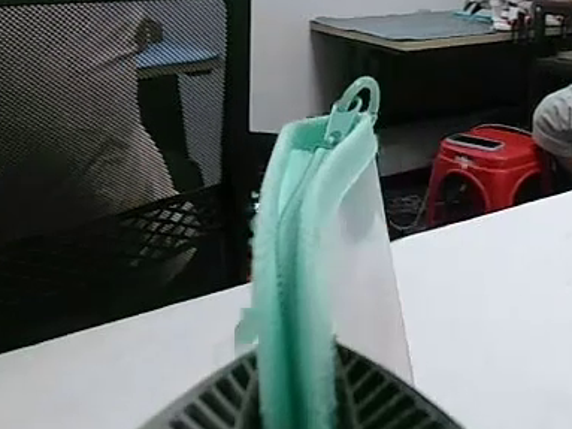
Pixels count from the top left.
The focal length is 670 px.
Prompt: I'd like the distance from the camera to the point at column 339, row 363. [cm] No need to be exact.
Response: Roughly 12 cm.

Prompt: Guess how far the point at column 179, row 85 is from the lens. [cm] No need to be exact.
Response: Roughly 76 cm.

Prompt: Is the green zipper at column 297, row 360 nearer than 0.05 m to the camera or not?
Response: No.

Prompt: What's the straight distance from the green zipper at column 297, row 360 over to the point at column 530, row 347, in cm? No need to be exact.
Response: Roughly 40 cm.

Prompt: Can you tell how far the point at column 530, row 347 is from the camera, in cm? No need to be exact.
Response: Roughly 47 cm.

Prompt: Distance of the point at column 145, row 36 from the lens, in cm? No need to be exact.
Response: Roughly 71 cm.

